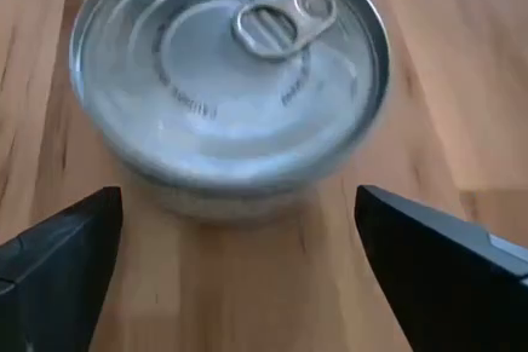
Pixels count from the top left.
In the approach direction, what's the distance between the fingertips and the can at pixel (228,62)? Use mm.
About 13 mm
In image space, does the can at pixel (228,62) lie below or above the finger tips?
Above
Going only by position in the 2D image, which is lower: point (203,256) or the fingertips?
Point (203,256)
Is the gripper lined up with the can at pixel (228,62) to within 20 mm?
No
